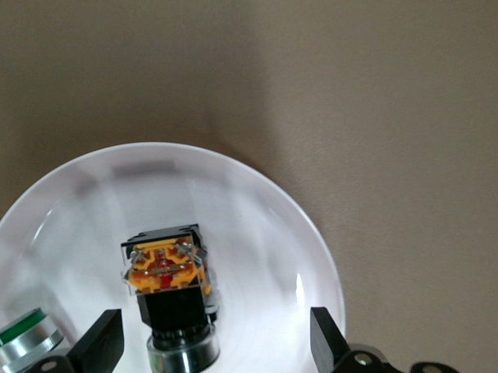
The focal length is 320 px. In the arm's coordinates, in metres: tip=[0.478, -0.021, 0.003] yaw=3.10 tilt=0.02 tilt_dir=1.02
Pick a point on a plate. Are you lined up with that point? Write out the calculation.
Plate: at (52, 257)
Spot straight below the gripper: (216, 313)
Gap right in the picture ≈ -0.083 m
Gap up in the picture ≈ 0.031 m
Picture right, in the arm's axes = (cos(yaw), sin(yaw)) = (cos(3.10), sin(3.10)) = (-0.999, 0.042)
Picture up, in the arm's axes = (-sin(yaw), cos(yaw)) = (-0.042, -0.999)
Move = gap right × picture right + gap up × picture up = -0.083 × (-0.999, 0.042) + 0.031 × (-0.042, -0.999) = (0.082, -0.034) m
New position = tip + move = (0.478, -0.021) + (0.082, -0.034) = (0.560, -0.055) m
Distance to move = √(0.082² + (-0.034)²) = 0.089 m
Lined up (within 0.02 m)? 0.089 ≥ 0.02, so no
